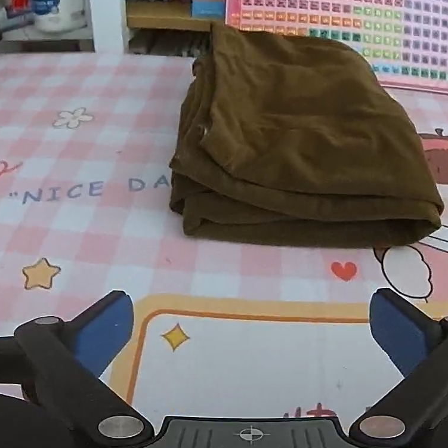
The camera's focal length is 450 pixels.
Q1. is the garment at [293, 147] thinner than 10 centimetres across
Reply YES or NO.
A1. NO

